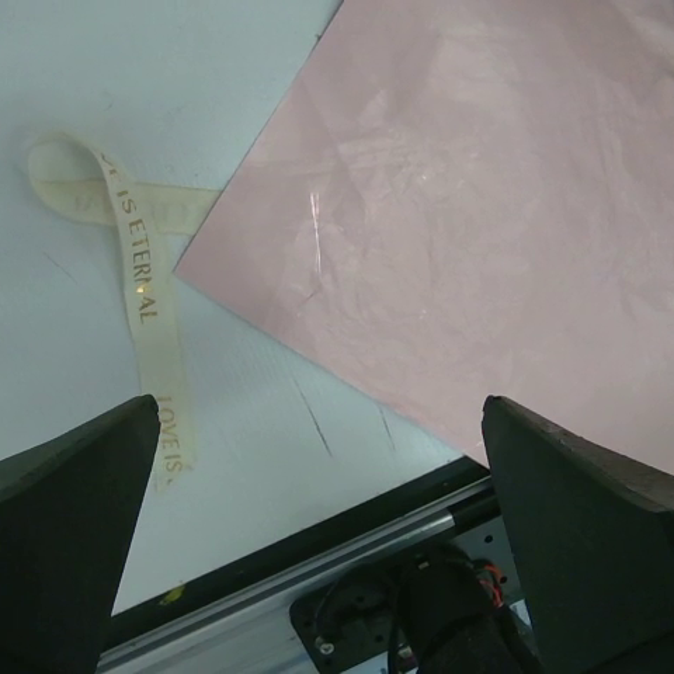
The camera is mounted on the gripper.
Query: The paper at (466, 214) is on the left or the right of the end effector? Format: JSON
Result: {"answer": "right"}
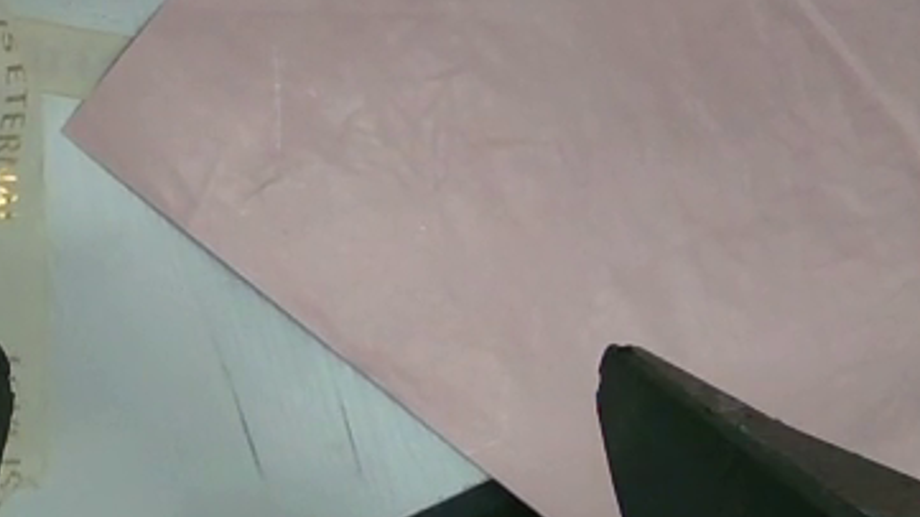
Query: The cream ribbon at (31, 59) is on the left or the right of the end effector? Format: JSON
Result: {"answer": "left"}
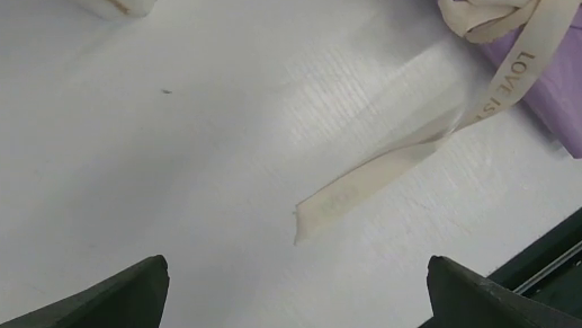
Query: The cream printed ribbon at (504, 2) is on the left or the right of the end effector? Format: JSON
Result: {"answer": "right"}
